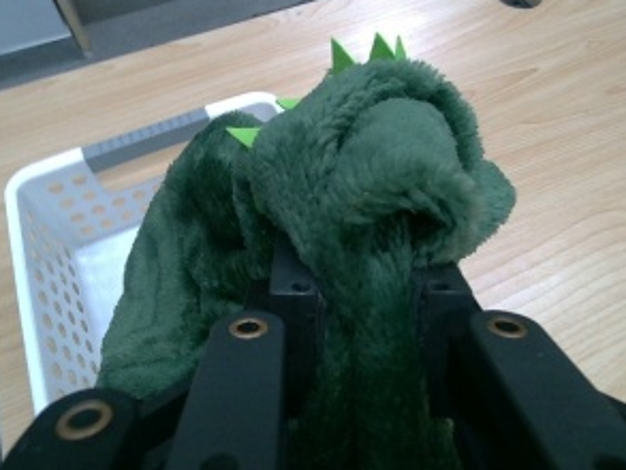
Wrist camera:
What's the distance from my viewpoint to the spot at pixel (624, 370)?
285 millimeters
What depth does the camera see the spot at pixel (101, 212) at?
309 millimeters
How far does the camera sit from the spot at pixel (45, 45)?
1270 millimeters
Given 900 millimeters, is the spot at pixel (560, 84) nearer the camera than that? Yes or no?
Yes
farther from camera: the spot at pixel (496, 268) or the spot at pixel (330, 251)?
The spot at pixel (496, 268)
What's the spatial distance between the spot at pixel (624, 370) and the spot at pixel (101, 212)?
347 millimeters
